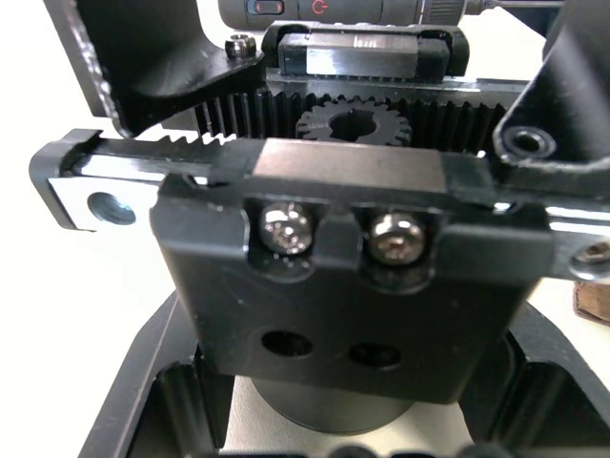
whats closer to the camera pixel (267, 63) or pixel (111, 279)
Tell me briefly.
It looks like pixel (267, 63) is nearer.
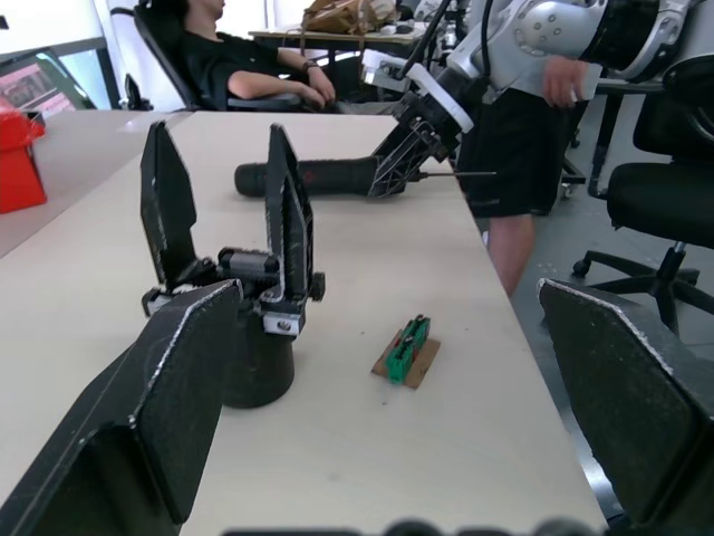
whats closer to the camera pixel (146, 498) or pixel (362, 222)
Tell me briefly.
It looks like pixel (146, 498) is nearer.
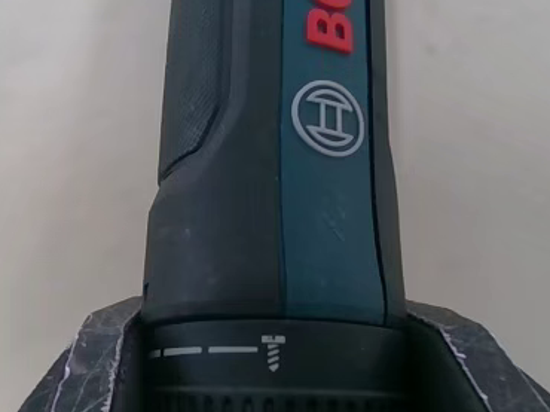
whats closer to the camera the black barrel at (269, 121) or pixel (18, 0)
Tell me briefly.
It looks like the black barrel at (269, 121) is nearer.
